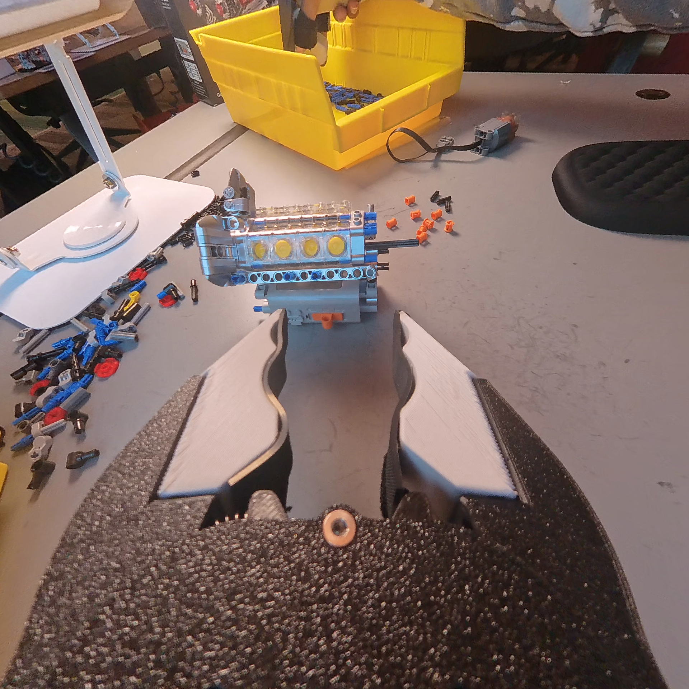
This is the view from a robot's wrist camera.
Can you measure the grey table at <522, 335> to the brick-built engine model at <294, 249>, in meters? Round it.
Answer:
approximately 0.16 m
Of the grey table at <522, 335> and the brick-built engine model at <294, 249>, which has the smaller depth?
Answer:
the brick-built engine model
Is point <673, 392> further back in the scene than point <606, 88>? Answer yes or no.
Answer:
no
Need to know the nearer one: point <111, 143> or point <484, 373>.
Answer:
point <484, 373>
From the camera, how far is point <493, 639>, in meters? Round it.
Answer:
approximately 0.04 m
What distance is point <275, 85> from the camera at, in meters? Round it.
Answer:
approximately 0.32 m
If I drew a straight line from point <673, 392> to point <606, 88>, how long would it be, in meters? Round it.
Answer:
approximately 0.48 m
